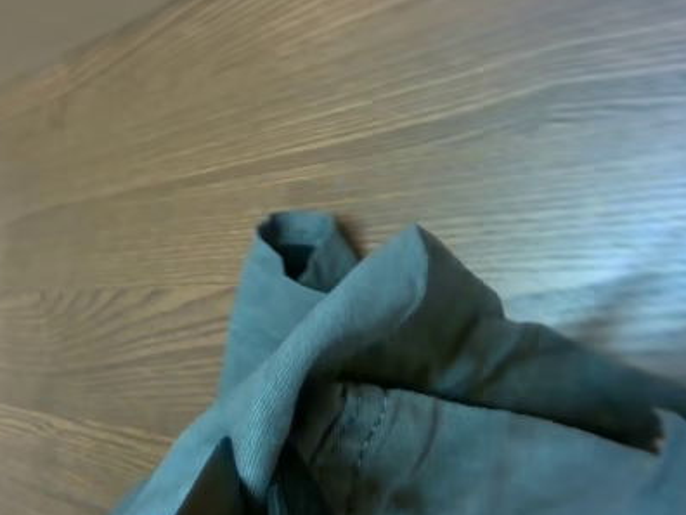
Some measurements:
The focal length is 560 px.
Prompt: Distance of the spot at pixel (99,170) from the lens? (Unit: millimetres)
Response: 516 millimetres

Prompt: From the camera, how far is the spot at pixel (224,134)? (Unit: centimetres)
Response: 44.0 centimetres

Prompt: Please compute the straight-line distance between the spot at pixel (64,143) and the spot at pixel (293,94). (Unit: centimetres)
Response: 28.9 centimetres

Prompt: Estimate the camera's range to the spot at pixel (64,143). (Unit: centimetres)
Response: 55.0 centimetres

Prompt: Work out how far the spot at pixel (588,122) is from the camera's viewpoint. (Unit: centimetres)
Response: 31.3 centimetres

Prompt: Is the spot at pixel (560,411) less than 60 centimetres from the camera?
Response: yep

